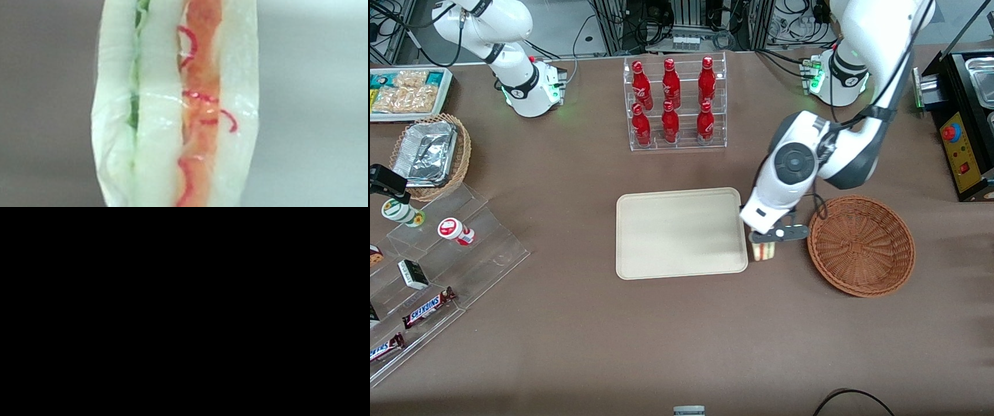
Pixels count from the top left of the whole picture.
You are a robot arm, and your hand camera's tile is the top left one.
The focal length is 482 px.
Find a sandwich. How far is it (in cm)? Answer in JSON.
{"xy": [177, 116], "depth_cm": 13.2}
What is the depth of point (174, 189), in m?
0.124
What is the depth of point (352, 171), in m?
0.319
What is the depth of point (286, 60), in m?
0.301
